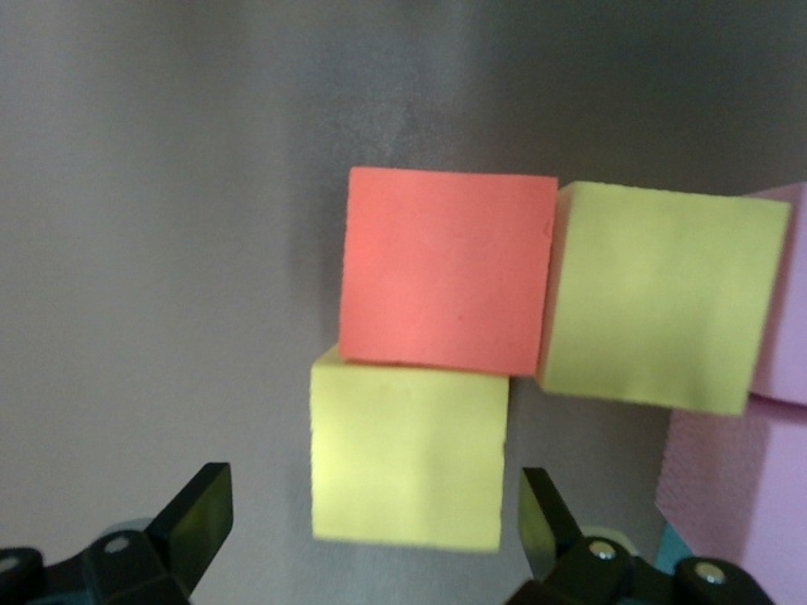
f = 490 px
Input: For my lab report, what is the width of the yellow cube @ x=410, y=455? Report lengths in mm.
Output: My estimate is 62 millimeters.
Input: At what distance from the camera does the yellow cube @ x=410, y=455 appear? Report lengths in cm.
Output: Looks like 15.6 centimeters.
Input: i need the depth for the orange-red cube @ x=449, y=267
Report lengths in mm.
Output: The orange-red cube @ x=449, y=267 sits about 146 millimeters away.
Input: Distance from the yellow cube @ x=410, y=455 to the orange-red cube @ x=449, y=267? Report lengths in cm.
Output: approx 6.1 centimeters
